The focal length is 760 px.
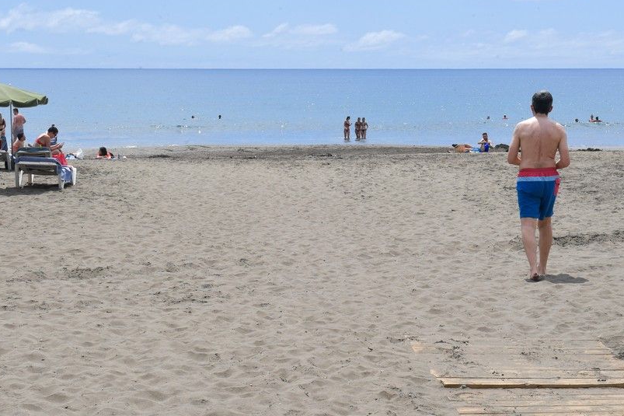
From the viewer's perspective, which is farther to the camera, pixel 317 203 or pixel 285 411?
pixel 317 203

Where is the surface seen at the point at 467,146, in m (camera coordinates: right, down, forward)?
(5.11, -2.02, 24.99)

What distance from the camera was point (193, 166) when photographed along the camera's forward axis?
56.8 feet

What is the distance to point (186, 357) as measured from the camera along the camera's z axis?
525cm

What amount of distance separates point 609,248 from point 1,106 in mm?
10077

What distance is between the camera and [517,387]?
474 centimetres

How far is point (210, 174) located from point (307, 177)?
2.06 m

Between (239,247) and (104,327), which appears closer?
(104,327)

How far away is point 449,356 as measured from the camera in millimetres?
5323

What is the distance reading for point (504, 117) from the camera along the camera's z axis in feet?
188

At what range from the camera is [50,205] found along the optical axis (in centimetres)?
1139

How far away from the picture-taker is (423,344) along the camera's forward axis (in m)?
5.55

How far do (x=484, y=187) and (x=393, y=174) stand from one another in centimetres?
241

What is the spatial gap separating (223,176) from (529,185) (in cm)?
919

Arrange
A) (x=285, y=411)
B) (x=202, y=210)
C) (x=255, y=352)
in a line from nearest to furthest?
(x=285, y=411)
(x=255, y=352)
(x=202, y=210)

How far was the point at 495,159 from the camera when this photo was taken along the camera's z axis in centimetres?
1788

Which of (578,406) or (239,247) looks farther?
(239,247)

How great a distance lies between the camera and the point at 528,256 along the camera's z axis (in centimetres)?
724

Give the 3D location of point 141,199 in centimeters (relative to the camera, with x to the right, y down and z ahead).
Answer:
(-273, -14, 1211)

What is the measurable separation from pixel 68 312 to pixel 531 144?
14.2 feet

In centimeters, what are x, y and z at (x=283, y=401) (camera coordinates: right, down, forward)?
(-17, 114, 451)

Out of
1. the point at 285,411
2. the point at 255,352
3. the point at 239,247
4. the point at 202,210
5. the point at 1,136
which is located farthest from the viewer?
the point at 1,136

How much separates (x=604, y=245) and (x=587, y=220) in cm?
159
